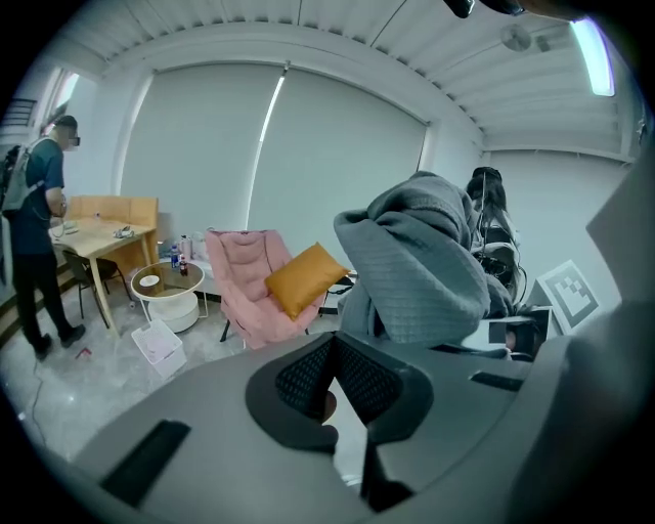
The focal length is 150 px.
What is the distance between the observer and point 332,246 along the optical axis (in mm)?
1735

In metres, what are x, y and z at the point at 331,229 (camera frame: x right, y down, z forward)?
(0.025, -0.335, 1.657)

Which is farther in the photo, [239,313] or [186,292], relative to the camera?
[186,292]

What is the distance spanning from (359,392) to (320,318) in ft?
5.58

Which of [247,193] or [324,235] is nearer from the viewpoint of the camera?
[247,193]

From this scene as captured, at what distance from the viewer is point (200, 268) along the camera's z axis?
1.16 metres

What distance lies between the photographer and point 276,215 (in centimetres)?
145.7

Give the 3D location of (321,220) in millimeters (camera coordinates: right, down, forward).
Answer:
(-72, -422, 1593)

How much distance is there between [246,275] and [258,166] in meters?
1.02

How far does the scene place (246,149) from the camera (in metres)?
1.16

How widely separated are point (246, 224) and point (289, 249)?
1.672 ft

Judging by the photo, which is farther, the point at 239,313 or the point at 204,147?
the point at 204,147

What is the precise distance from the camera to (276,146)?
1.22 meters

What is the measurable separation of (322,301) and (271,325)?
1.576 feet

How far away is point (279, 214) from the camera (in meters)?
1.46

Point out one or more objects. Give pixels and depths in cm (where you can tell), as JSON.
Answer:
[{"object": "chair", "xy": [236, 287], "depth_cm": 81.1}, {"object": "cloth", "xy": [420, 265]}]

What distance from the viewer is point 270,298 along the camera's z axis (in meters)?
1.12

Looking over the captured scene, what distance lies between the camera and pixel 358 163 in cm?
145.2
